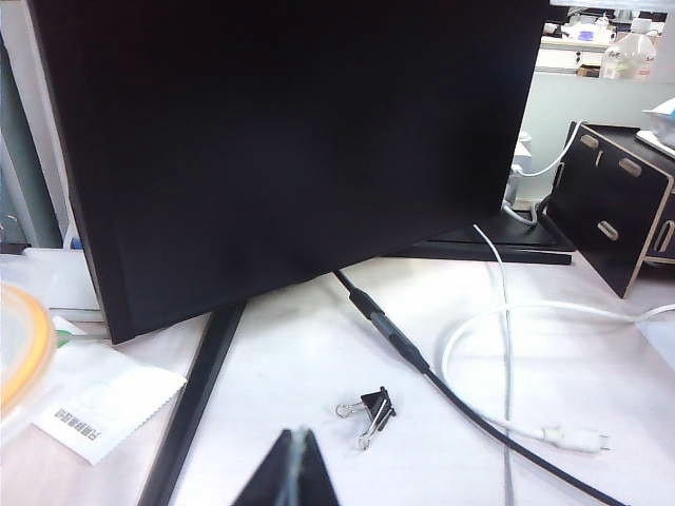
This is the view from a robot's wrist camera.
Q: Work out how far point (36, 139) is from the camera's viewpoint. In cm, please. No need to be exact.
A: 37 cm.
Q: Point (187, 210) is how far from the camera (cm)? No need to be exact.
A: 28 cm.
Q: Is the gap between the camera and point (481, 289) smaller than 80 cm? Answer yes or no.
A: Yes.
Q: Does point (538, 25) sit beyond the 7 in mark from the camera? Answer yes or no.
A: Yes.
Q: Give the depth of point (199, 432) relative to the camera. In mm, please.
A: 291 mm.
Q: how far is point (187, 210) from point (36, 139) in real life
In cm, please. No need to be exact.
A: 18 cm.
